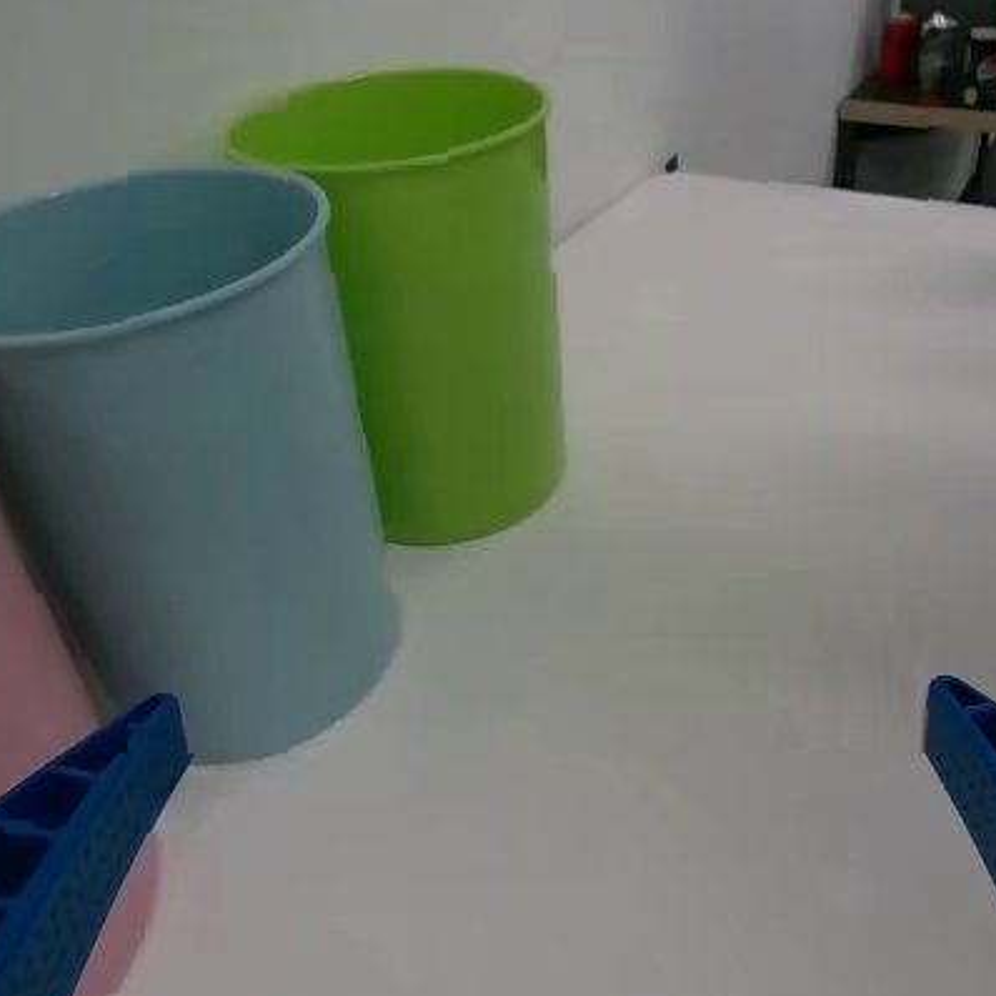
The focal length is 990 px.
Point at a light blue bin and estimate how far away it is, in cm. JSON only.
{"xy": [173, 414], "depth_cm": 34.2}
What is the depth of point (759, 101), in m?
1.243
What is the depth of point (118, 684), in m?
0.421
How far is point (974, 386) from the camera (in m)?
0.650
